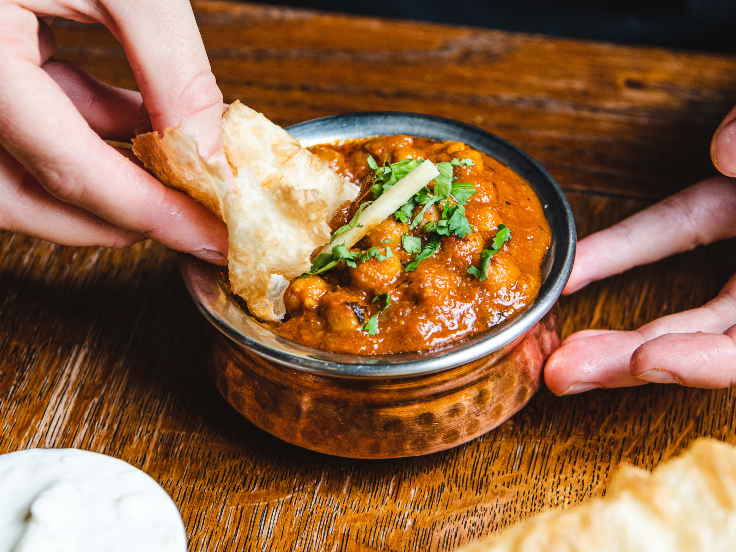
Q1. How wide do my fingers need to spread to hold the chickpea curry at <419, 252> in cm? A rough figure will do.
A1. 9 centimetres or so.

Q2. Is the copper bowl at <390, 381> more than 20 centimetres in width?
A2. No.

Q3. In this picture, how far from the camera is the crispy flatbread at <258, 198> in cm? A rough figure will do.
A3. The camera is 35 centimetres from the crispy flatbread at <258, 198>.

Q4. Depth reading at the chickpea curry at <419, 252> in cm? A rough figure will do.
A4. 35 centimetres from the camera.

